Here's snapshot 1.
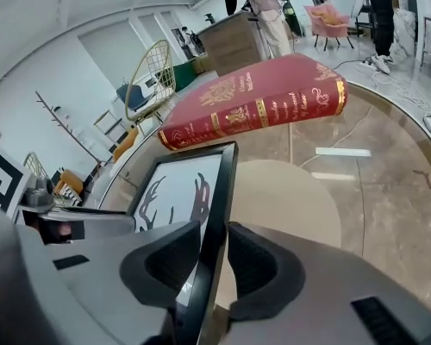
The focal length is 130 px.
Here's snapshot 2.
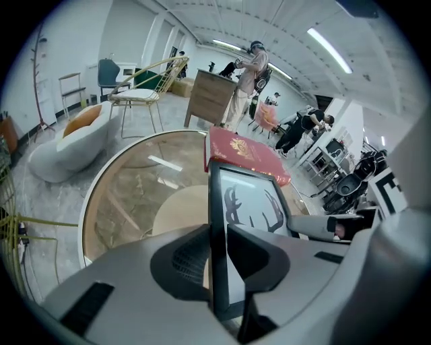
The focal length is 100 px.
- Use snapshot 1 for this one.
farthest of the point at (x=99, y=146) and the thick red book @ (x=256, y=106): The point at (x=99, y=146).
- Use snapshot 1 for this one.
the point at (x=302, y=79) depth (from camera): 11.7 centimetres.
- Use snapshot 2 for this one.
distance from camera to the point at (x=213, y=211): 11.0 centimetres.
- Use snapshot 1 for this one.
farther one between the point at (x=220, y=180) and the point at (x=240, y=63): The point at (x=240, y=63).
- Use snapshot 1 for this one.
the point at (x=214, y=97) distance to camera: 19.0 centimetres.
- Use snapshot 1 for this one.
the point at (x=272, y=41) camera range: 89.2 centimetres.
